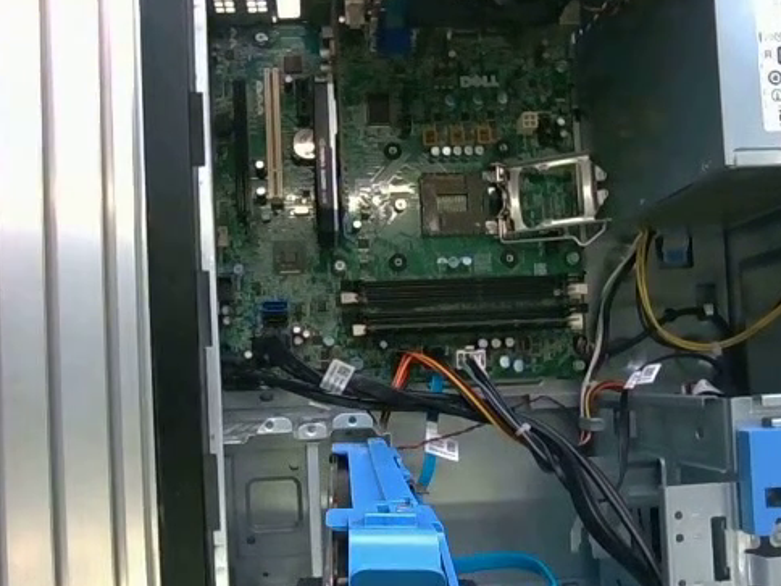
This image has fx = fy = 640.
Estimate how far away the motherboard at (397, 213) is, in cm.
42.2
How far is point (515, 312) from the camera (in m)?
0.416
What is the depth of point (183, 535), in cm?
25.7
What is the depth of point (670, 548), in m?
0.278
